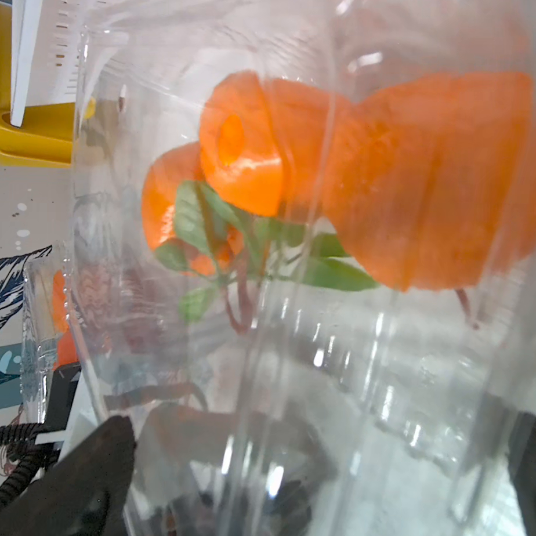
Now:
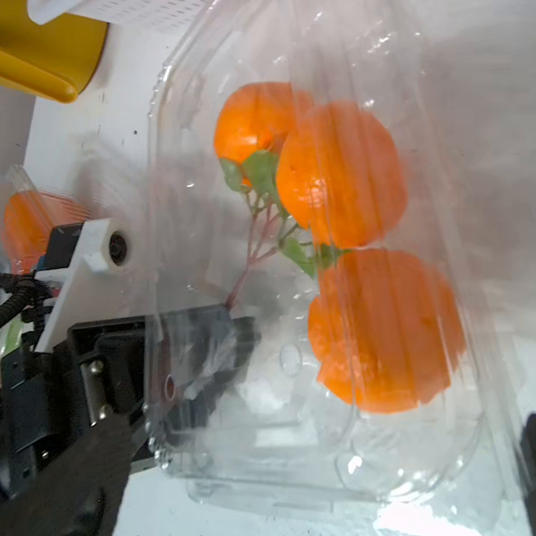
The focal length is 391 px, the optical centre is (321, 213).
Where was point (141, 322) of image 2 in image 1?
moved
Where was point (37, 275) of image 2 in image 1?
moved
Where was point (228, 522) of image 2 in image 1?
out of view
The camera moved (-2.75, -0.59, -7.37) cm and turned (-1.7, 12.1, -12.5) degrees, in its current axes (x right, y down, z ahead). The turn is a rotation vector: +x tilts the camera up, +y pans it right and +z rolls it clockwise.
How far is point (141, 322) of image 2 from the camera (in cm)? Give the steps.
Match in image 1: it moved, so can't triangulate
Estimated depth ≈ 20.6 cm
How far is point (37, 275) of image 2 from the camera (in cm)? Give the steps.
Match in image 1: it moved, so can't triangulate
Estimated depth ≈ 24.3 cm
